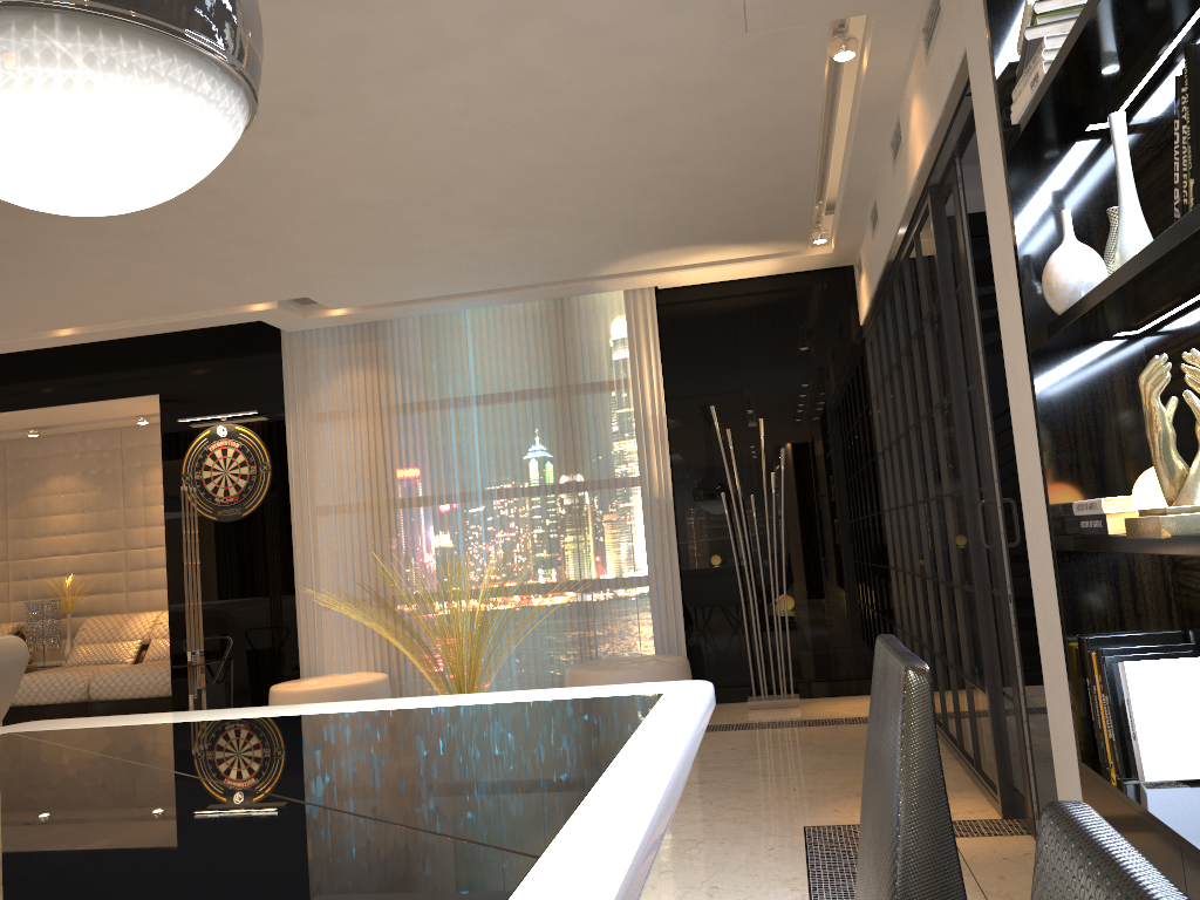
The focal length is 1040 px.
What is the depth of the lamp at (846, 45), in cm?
372.3
